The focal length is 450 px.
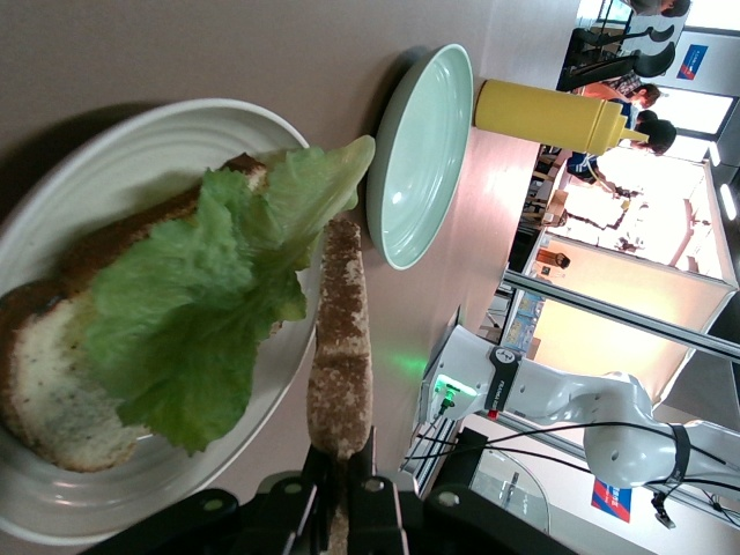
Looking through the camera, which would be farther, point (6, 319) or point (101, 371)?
point (101, 371)

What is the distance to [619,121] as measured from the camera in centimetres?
50.9

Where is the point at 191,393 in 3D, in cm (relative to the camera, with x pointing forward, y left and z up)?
(18.5, 7.6, -4.6)

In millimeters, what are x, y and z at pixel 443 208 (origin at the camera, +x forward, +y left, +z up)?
(492, -76, 81)

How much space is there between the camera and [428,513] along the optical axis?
108mm

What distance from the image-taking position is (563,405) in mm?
800

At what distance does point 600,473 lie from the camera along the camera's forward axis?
0.72 meters

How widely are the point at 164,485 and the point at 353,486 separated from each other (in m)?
0.15

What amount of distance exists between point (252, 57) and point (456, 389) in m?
0.73

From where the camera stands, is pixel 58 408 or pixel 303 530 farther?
pixel 58 408

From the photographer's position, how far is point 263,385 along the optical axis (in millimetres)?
281

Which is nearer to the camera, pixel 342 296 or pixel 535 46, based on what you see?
pixel 342 296

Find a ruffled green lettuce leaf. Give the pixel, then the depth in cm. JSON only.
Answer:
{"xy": [198, 313], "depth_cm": 18.3}

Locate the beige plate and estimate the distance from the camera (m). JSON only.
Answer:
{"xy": [152, 128], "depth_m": 0.153}

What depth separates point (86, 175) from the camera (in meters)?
0.14

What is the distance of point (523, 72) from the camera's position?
74.2cm

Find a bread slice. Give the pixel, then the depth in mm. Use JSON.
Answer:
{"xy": [46, 387], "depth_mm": 151}

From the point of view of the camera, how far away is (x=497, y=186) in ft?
2.89

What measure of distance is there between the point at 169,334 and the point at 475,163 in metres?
0.57
